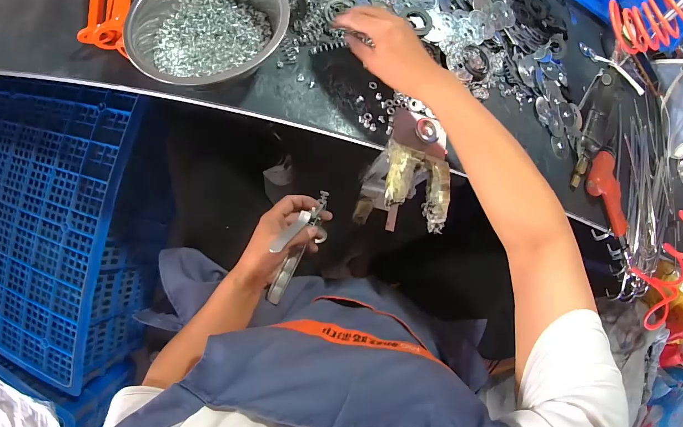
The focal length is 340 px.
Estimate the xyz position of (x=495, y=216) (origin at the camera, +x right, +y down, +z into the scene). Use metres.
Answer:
(0.173, 0.004, 0.355)

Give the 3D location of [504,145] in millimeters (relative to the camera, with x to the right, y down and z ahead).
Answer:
(175, -68, 327)

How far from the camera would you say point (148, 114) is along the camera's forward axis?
22.84 inches

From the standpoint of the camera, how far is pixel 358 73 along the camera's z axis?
16.14 inches

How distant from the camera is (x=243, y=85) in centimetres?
37.9

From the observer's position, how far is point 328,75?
40.2 centimetres

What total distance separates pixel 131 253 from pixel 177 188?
0.298 metres

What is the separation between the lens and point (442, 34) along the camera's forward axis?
1.421 feet

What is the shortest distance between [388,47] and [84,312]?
62.2 cm

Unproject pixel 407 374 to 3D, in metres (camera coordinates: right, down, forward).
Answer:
(0.065, 0.145, 0.284)

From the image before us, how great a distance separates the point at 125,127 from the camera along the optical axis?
1.647ft

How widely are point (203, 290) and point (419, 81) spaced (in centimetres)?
37.0

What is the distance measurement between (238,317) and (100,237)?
0.297 meters

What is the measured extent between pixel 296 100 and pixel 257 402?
0.326 metres

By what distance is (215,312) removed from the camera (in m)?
0.390

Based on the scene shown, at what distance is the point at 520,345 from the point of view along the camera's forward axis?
293 mm

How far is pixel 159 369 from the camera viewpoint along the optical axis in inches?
14.27

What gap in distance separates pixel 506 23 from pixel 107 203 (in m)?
0.739
